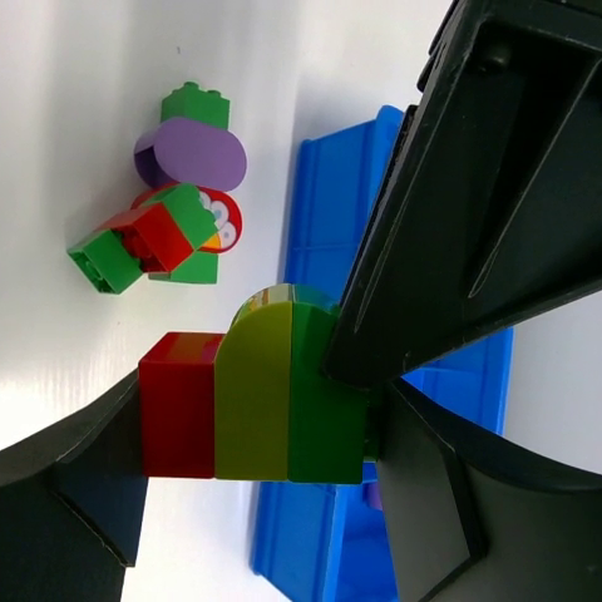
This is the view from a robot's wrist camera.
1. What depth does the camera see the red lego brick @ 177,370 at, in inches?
4.8 inches
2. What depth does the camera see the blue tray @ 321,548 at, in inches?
12.3 inches
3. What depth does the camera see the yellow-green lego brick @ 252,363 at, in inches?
4.7 inches
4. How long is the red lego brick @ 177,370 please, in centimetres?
4.0 centimetres
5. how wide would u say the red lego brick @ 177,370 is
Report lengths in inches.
0.7 inches
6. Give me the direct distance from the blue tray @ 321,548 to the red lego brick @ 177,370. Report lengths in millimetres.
242 millimetres
